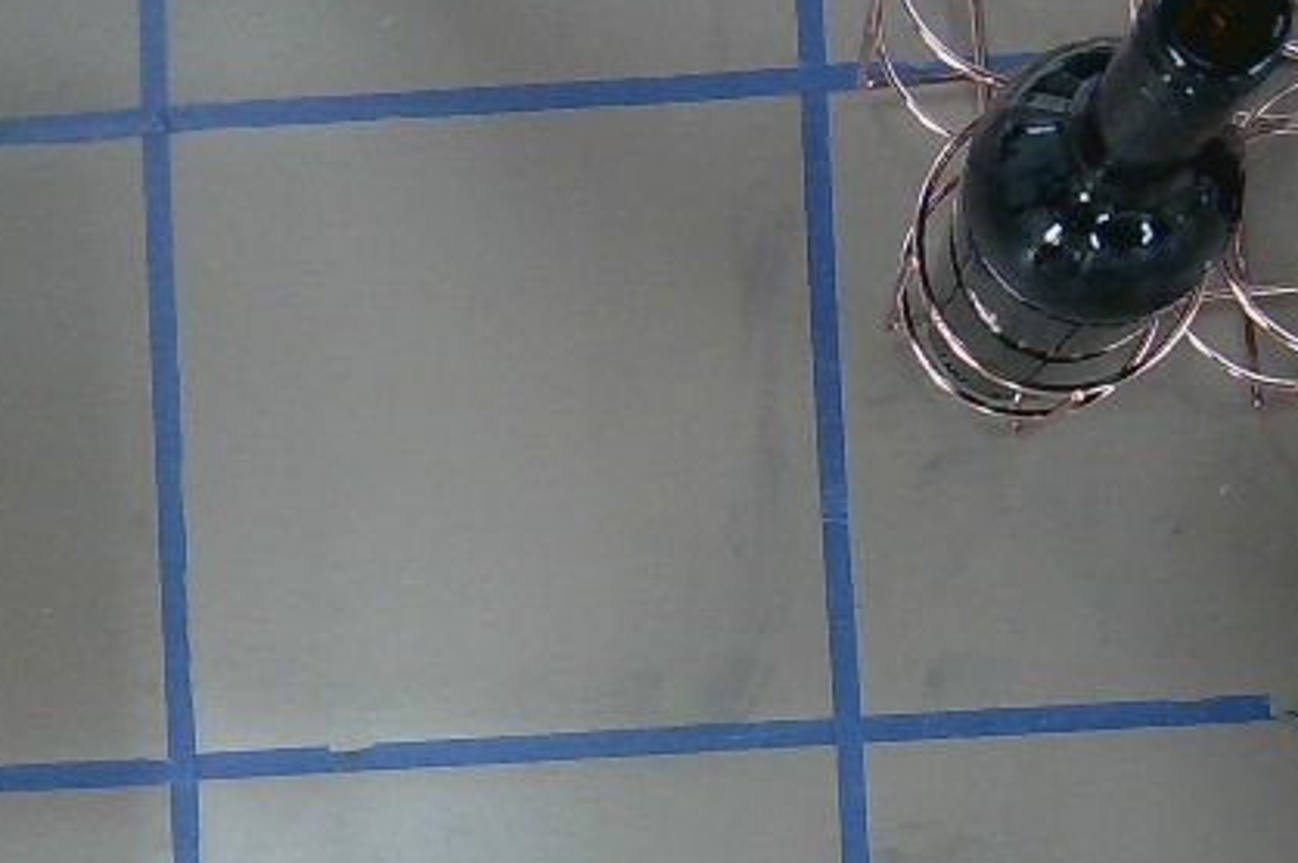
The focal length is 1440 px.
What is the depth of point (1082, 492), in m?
0.521
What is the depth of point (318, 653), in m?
0.524
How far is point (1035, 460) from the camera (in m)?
0.521
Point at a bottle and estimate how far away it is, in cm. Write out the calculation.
Location: (1100, 187)
Endpoints: (1043, 56), (1202, 278)
Span in the image = √((1202 - 1043)² + (278 - 56)²) = 273 px
Actual span ≈ 6.9 cm
Depth = focal length · actual span / span in the image = 1440 · 6.9 / 273 = 36.4 cm
